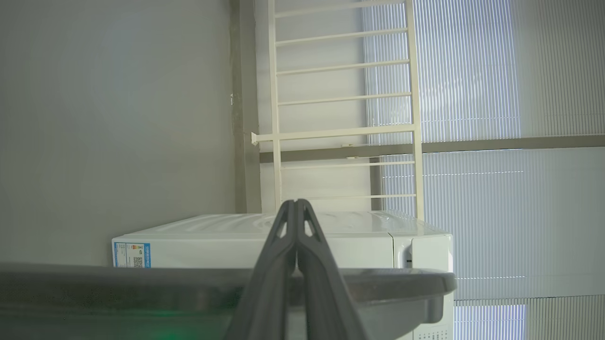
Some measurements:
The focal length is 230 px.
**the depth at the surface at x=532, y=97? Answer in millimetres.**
1075 millimetres.

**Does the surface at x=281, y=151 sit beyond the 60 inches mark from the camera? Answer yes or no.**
No.

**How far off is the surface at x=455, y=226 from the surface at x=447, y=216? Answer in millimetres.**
66 millimetres.

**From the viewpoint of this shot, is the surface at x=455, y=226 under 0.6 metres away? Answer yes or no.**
No.

